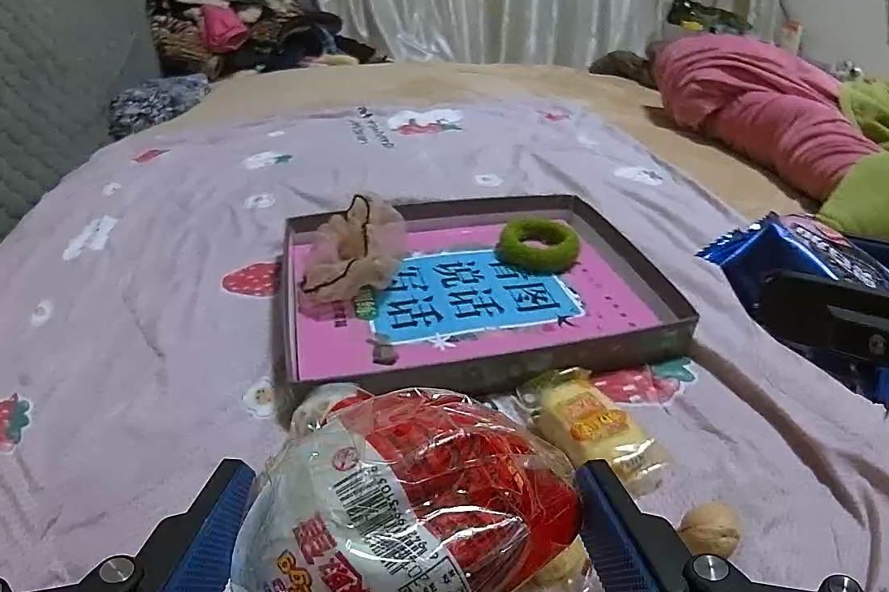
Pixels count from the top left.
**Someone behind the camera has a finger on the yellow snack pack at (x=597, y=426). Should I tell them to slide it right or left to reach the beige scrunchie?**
left

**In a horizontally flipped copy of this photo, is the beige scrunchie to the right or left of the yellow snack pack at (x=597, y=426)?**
right

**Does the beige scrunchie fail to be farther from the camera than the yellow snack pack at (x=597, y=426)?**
no

